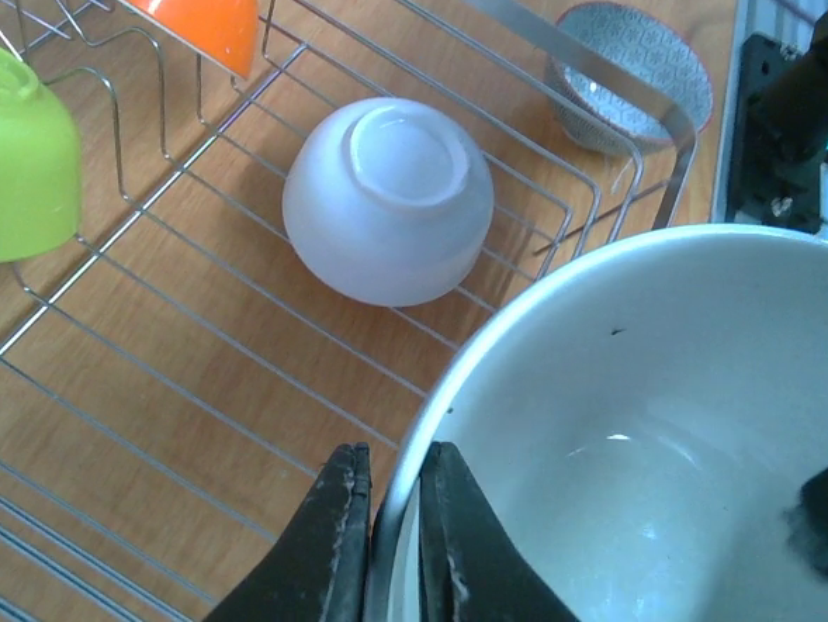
**To drag the pale grey bowl at [629, 37] toward the centre of the photo, which way should it be pulled, right or left?**
Left

**Hooking the rack at [158, 382] and towing it leftward across the picture would take it which way, away from the centre or toward the centre?**
Away from the centre

